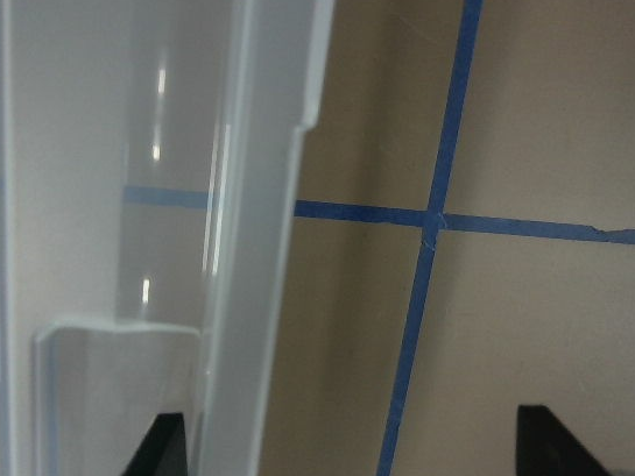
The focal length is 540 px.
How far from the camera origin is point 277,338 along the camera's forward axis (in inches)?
13.42

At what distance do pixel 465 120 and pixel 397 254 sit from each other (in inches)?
3.45

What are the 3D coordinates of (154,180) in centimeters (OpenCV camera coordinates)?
(-9.1, -3.2, 30.1)

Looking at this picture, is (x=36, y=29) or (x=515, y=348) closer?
(x=36, y=29)

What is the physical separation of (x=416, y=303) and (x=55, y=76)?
9.61 inches

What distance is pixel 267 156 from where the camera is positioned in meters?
0.304

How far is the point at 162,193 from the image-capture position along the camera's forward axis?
304mm

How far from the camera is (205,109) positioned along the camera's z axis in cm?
29.2

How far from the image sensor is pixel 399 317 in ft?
1.133

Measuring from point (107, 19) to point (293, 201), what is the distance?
13.6cm

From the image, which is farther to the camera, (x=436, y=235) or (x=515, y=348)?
(x=515, y=348)

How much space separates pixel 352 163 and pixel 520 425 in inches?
7.53

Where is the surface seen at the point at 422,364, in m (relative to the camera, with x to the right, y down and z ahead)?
(0.069, 0.083, 0.359)

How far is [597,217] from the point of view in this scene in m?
0.338

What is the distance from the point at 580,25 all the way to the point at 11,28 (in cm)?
30.2

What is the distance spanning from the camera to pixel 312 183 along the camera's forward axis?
311 mm

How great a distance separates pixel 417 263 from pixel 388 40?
132 mm

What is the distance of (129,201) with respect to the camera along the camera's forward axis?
0.995ft

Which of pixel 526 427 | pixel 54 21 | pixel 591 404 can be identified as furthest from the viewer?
pixel 591 404

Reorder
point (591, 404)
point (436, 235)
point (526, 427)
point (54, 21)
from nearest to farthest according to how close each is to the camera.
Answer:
point (526, 427)
point (54, 21)
point (436, 235)
point (591, 404)

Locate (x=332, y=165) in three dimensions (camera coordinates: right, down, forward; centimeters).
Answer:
(0.9, -4.1, 30.9)

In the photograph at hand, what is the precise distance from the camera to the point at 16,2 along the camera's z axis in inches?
10.40

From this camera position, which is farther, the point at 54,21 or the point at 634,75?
the point at 634,75
